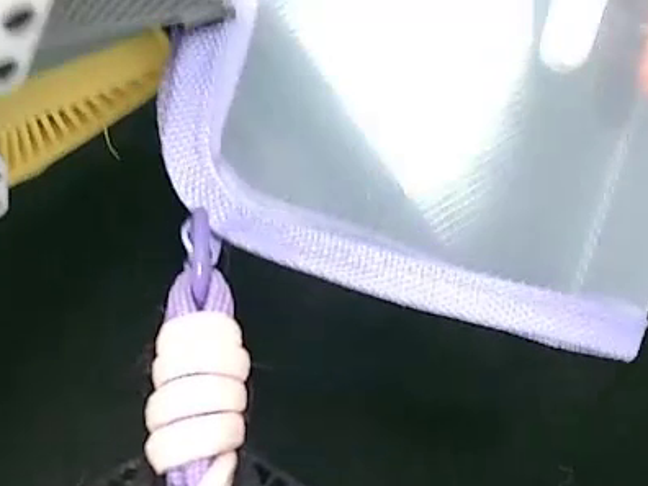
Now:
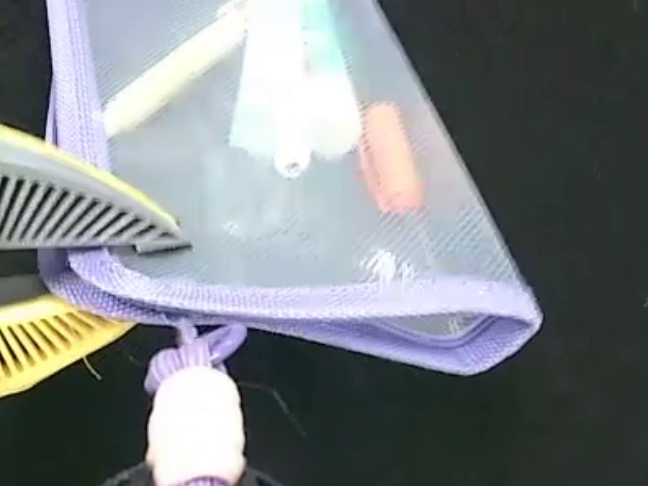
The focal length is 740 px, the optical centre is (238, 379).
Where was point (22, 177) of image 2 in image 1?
out of view
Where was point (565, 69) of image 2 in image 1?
out of view
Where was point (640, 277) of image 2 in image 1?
out of view
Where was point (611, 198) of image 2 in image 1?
out of view
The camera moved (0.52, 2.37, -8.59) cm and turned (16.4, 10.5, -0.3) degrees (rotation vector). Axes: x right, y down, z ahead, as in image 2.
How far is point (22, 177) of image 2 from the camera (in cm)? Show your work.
Same point in image 1: out of view, so can't triangulate
Estimated depth ≈ 16.9 cm
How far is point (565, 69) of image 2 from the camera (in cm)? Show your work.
Same point in image 1: out of view, so can't triangulate
Estimated depth ≈ 35.6 cm
